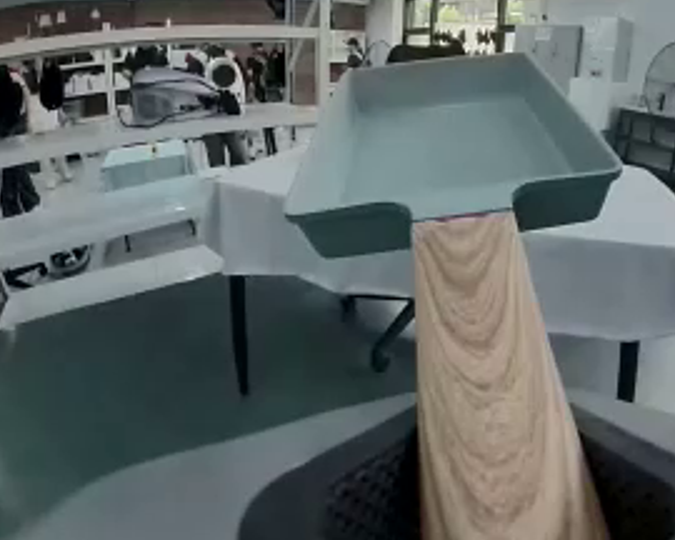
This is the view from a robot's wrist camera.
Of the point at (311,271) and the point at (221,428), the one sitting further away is the point at (221,428).
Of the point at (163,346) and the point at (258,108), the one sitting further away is the point at (258,108).
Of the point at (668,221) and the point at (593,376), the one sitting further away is the point at (593,376).
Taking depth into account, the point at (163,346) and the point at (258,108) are 4.3 ft apart.
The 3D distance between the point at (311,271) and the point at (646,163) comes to 12.5 ft.
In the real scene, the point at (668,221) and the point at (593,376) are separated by 2.7 ft, point to point.
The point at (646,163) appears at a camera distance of 9.3 ft.
